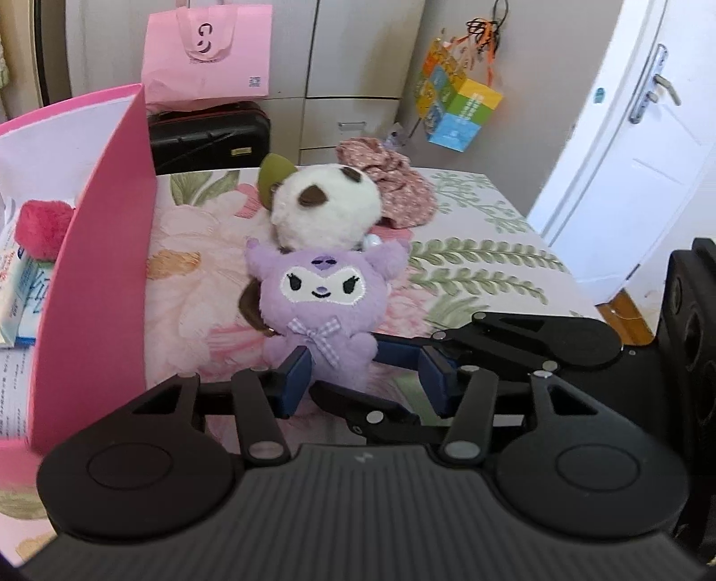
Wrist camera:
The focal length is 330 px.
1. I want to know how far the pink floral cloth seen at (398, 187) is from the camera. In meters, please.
0.293
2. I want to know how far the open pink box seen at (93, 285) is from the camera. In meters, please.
0.112
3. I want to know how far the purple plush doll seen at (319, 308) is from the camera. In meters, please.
0.164
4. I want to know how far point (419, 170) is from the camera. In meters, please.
0.403
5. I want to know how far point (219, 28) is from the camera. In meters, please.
0.571
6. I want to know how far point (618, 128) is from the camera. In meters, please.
0.519
